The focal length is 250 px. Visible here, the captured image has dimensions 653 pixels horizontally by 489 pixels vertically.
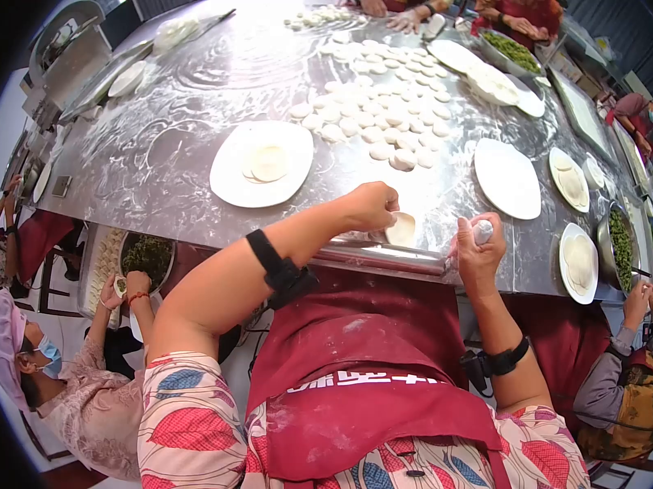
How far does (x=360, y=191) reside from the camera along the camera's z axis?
30.6 centimetres

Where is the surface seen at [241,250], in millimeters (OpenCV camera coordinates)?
(-87, 6, 246)

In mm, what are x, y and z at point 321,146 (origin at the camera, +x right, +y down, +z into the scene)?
(-11, -179, 432)

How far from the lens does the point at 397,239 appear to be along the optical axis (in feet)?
1.234

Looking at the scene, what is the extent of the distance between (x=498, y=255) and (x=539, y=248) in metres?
0.244

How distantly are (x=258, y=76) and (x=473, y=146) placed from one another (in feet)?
1.702

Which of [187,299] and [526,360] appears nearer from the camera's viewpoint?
[187,299]

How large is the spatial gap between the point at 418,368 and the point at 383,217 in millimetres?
212

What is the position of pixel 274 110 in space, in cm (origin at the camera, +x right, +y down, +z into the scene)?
(-11.4, -27.9, 45.9)

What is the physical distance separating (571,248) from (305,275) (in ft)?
1.940

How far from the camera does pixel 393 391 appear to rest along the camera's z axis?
229mm

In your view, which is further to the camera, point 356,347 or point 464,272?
point 356,347

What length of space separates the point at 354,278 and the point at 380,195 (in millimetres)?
174

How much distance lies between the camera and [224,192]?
40.0 cm

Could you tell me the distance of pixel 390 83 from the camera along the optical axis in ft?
1.552

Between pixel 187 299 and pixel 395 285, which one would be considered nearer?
pixel 187 299

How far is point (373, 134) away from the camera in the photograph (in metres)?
0.432

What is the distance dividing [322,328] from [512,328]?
290 mm

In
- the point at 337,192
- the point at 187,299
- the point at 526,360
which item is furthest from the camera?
the point at 337,192

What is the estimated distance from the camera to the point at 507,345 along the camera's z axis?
0.265 m

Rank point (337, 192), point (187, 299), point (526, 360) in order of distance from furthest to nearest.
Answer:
1. point (337, 192)
2. point (526, 360)
3. point (187, 299)

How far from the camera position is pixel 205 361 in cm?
18.6

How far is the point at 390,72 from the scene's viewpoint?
48.6cm
